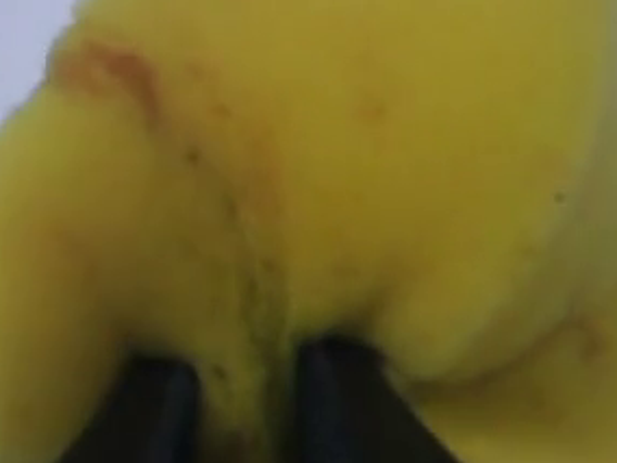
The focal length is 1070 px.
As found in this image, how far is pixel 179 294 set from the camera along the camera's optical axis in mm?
101

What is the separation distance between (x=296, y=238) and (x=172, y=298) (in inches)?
0.51

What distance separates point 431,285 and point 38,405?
4.0 cm

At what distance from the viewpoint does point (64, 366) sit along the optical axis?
0.333 ft

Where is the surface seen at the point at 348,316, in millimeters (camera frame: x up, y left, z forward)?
(-8, -4, 107)

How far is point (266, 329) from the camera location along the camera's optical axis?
10.3cm

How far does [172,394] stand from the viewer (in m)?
0.100

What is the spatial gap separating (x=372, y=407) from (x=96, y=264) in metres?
0.029

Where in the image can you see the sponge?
(372, 140)

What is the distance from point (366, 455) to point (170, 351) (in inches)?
1.05

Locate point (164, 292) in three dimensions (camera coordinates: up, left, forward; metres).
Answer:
(-0.006, 0.014, 0.101)

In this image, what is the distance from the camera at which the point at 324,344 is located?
0.114 m

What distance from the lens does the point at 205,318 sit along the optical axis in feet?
0.334

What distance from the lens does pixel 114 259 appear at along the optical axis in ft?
0.323

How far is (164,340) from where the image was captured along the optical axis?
0.339 feet
